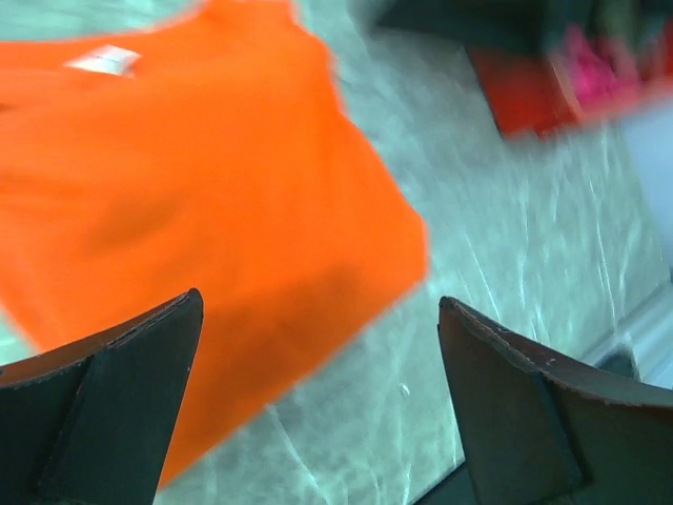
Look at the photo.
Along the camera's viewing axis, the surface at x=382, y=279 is twenty-six centimetres out.
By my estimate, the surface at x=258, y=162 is twenty-four centimetres from the camera.
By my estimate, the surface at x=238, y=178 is twenty-three centimetres from the camera.
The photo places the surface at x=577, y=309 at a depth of forty-one centimetres.
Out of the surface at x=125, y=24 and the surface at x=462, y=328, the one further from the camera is the surface at x=125, y=24.
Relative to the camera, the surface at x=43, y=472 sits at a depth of seven centimetres.
